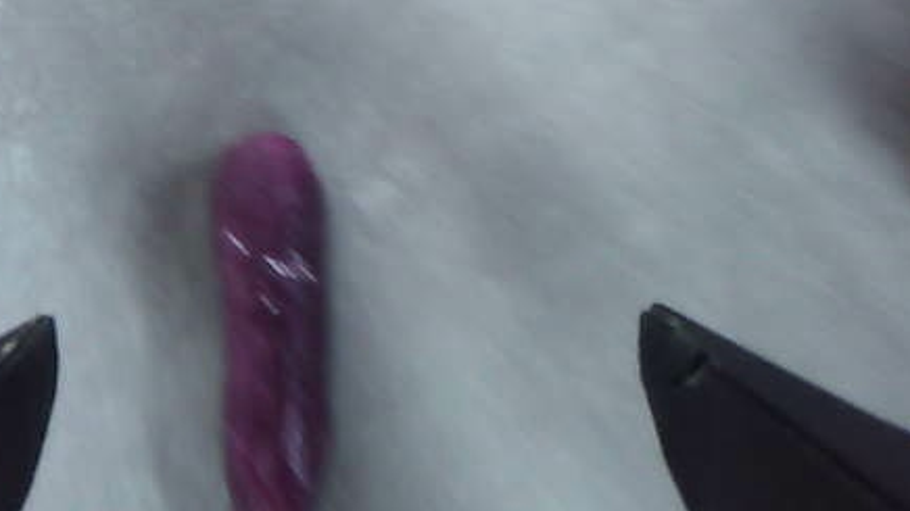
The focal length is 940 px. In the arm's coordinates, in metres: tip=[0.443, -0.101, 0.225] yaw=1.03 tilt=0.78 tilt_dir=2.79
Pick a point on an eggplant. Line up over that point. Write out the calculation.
Eggplant: at (264, 195)
Where the gripper would land: (465, 464)
Error right in the image ~ -0.060 m
Error up in the image ~ 0.084 m
Image right, in the arm's axes = (cos(yaw), sin(yaw)) = (cos(1.03), sin(1.03)) = (0.515, 0.857)
Image up, in the arm's axes = (-sin(yaw), cos(yaw)) = (-0.857, 0.515)
Move = error right * image right + error up * image up = -0.060 * (0.515, 0.857) + 0.084 * (-0.857, 0.515) = (-0.103, -0.008) m
Target = tip + move = (0.443, -0.101) + (-0.103, -0.008) = (0.340, -0.109) m
Distance to move = sqrt((-0.103)**2 + (-0.008)**2) = 0.103 m
Lined up already (within 0.02 m)? 0.103 >= 0.02, so no
